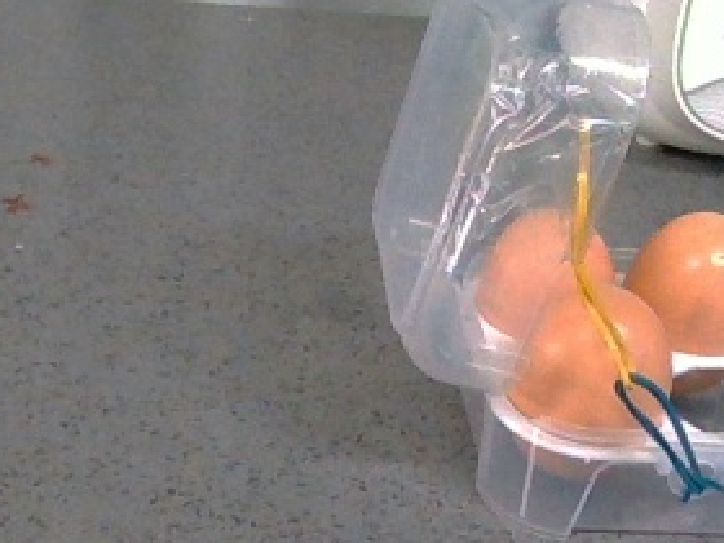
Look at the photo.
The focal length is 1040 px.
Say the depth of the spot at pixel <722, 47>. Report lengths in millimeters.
493

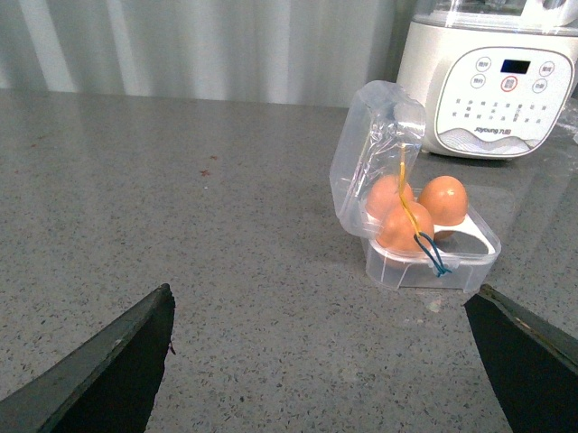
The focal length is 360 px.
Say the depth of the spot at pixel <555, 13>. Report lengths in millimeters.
445

